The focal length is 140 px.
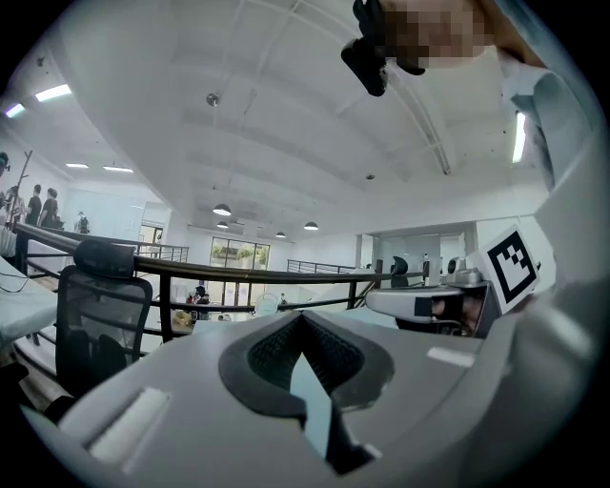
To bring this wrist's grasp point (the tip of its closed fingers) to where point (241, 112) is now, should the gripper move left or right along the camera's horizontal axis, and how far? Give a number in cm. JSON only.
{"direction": "left", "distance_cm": 113.5}

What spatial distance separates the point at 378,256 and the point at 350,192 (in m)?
2.926

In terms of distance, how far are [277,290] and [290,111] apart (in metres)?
6.423

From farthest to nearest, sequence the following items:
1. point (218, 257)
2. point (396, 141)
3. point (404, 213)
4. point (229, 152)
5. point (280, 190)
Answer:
point (218, 257)
point (280, 190)
point (404, 213)
point (229, 152)
point (396, 141)

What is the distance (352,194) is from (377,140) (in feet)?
8.305

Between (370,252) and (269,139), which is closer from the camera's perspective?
(269,139)

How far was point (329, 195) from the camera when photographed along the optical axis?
520.3cm

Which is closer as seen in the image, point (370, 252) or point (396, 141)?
point (396, 141)

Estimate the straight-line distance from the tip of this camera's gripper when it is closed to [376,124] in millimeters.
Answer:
3384

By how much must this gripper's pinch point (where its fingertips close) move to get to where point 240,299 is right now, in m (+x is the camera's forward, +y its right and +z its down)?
(6.817, -3.179, 3.053)

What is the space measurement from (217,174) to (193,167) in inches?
30.58

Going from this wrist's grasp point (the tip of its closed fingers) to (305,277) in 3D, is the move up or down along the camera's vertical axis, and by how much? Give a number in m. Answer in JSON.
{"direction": "down", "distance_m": 0.204}

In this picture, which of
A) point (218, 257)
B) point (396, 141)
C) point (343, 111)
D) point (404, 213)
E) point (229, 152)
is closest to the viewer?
point (343, 111)

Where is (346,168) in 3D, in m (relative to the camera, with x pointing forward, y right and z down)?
(3.634, 1.256, -2.014)

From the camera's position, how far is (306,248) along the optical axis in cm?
670.2

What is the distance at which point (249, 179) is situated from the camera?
430.1 cm

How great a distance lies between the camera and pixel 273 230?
6.677 m

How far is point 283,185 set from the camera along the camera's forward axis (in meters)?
4.630

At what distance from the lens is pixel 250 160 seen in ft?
11.456

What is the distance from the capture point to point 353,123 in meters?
2.230

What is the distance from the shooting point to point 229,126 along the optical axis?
7.698 ft

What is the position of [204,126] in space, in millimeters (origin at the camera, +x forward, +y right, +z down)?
(2220, -2054, -2444)

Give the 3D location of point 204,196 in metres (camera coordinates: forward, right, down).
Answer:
(5.181, -4.003, -1.830)

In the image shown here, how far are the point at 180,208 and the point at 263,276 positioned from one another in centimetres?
487.5

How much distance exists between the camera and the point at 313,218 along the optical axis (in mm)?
6718

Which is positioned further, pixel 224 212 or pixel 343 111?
pixel 224 212

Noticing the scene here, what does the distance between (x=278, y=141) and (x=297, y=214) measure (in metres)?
4.129
